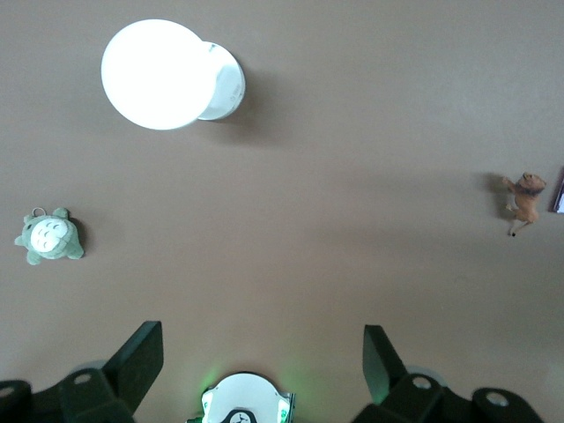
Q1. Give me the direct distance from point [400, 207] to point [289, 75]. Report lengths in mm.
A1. approx 301 millimeters

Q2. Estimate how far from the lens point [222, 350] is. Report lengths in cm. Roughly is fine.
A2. It's roughly 71 centimeters from the lens.

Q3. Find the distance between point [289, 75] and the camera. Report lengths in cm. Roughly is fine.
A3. I'd estimate 56 centimeters.

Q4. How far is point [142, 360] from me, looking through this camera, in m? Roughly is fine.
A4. It's about 0.13 meters away.

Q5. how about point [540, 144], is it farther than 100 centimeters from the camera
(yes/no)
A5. No

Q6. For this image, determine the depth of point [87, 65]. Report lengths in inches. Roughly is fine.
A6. About 22 inches.

